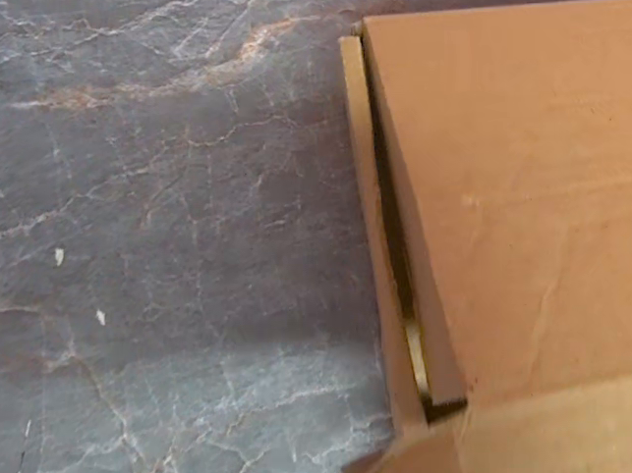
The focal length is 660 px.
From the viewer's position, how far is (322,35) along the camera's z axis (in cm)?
32.1

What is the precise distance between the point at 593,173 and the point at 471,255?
54 mm

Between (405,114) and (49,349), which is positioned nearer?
(405,114)

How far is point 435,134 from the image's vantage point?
0.22m

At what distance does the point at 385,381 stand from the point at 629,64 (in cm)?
15.5

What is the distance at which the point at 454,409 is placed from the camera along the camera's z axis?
6.41 inches

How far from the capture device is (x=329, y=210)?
11.73 inches

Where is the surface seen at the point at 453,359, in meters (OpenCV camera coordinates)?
(0.036, 0.029, 0.170)

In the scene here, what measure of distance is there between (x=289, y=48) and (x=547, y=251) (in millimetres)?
177

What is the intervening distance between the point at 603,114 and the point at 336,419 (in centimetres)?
15.1

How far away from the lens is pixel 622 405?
161 mm

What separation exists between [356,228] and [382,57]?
0.249ft

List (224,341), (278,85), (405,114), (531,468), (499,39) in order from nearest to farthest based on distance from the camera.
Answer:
(531,468), (405,114), (499,39), (224,341), (278,85)

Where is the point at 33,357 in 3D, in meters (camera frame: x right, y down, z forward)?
(-0.100, 0.040, 0.287)

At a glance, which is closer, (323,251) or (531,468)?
(531,468)

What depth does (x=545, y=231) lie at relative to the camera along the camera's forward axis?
19.3cm

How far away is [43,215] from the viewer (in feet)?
0.99

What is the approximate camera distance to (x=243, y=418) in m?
0.28

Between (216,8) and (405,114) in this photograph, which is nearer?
(405,114)

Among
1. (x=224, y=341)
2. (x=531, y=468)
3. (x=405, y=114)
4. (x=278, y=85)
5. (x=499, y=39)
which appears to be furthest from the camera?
(x=278, y=85)

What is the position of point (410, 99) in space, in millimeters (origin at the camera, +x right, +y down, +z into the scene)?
(34, -46, 233)

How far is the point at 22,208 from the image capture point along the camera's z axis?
11.88 inches

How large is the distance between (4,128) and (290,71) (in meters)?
0.12
